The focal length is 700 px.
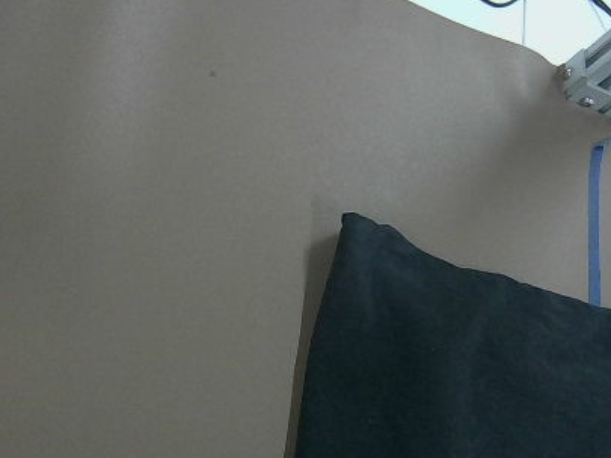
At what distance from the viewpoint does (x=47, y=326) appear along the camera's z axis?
33.1cm

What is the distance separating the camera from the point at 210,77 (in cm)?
41.3

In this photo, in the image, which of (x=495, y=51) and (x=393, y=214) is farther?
(x=495, y=51)

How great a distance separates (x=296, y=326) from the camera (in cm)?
37.6

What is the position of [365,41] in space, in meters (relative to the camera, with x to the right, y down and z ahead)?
(0.040, -0.123, 0.467)

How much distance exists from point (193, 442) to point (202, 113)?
0.180 m

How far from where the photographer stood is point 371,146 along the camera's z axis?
1.435ft

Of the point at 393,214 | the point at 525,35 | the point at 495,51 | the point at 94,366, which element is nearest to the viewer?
the point at 94,366

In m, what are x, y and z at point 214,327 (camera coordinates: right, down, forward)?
(-0.046, 0.050, 0.359)

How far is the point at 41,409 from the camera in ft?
1.041

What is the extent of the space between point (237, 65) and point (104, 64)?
0.246 feet

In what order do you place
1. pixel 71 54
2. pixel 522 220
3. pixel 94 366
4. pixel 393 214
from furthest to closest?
pixel 522 220
pixel 393 214
pixel 71 54
pixel 94 366

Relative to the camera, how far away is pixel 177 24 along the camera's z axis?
1.373ft

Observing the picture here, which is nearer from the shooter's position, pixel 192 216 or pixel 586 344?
pixel 192 216

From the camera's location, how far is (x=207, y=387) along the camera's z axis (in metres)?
0.346

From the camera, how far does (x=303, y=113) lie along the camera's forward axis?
0.428m

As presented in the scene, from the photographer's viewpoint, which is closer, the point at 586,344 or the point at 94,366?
the point at 94,366

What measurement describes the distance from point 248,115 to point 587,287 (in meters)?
0.250

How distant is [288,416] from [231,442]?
0.032 meters

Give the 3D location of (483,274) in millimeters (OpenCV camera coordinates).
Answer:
(110, 28, 426)

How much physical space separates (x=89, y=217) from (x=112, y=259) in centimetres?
2.4

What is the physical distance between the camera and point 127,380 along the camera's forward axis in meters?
0.334

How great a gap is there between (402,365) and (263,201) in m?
0.120
